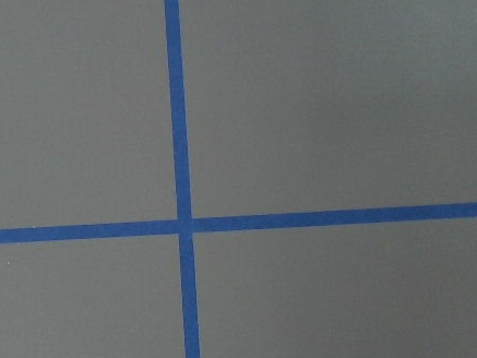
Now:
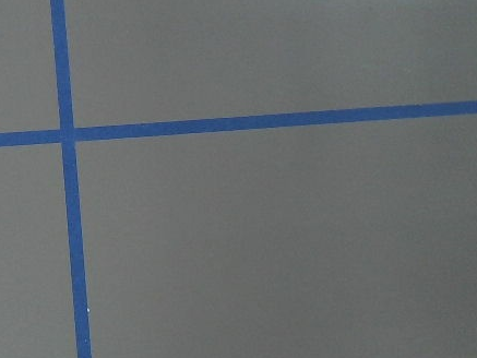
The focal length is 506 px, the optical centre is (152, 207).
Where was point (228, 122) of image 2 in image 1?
[361, 214]
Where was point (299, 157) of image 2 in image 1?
[440, 254]
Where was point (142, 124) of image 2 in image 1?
[265, 216]
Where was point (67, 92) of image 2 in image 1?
[185, 180]
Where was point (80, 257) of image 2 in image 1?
[196, 357]
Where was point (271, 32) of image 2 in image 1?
[409, 115]
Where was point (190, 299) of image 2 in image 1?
out of view
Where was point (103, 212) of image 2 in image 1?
[221, 309]
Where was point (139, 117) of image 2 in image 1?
[262, 207]
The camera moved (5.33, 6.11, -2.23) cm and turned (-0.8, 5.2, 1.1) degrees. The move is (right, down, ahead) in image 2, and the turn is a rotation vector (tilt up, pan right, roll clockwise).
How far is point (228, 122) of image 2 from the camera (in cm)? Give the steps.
In image 1: (361, 214)
Lens distortion: small
Without the rotation = (361, 214) rotated by (0.8, -5.2, -1.1) degrees = (309, 203)
Parallax in x = 309 − 228 = 81 px
Pixels from centre = 309 − 152 = 157 px
Depth = (focal length × move right − pixels from centre × move ahead) ÷ parallax = (506 × 5.33 − 157 × (-2.23)) ÷ 81 = (2696.98 − (-350.11)) ÷ 81 = 3047.09 ÷ 81 = 37.6 cm
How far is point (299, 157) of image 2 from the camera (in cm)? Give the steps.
In image 1: (440, 254)
Lens distortion: small
Without the rotation = (440, 254) rotated by (0.8, -5.2, -1.1) degrees = (382, 240)
Parallax in x = 382 − 299 = 83 px
Pixels from centre = 382 − 152 = 230 px
Depth = (focal length × move right − pixels from centre × move ahead) ÷ parallax = (506 × 5.33 − 230 × (-2.23)) ÷ 83 = (2696.98 − (-512.9)) ÷ 83 = 3209.88 ÷ 83 = 38.7 cm
